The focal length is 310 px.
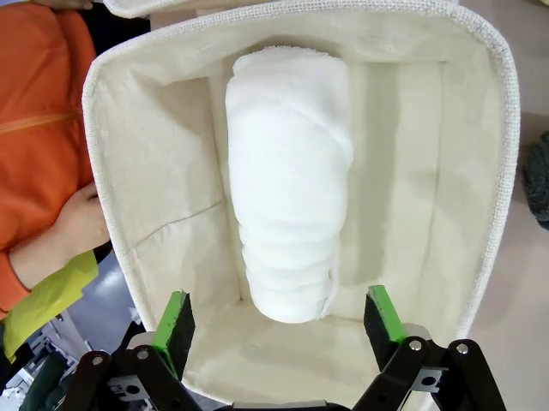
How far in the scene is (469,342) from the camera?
88 millimetres

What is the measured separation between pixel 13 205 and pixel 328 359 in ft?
1.415

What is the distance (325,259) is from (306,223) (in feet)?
0.128

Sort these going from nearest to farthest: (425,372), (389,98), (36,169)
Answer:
(425,372) < (389,98) < (36,169)

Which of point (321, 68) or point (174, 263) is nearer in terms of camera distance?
point (321, 68)

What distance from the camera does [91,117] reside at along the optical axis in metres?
0.158

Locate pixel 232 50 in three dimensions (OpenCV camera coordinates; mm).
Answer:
(-25, -96, 167)

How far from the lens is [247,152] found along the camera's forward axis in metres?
0.193

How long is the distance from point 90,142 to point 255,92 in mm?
106

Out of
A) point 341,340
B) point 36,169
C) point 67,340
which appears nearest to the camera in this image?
point 341,340

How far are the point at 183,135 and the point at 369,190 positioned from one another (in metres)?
0.159

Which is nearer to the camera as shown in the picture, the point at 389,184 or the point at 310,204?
the point at 310,204

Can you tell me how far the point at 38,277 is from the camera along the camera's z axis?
37.3 cm

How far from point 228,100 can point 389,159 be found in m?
0.134

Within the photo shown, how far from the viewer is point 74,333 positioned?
2428mm

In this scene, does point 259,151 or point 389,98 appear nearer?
point 259,151

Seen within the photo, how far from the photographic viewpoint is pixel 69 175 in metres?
0.394

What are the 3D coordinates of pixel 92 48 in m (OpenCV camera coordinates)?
(-0.280, -0.251, 0.374)

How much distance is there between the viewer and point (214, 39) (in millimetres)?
138

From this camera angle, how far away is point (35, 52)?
278mm

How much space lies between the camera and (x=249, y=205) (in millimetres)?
212

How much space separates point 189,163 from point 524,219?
0.298 meters

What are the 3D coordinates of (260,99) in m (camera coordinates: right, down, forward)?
(-0.008, -0.065, 0.173)
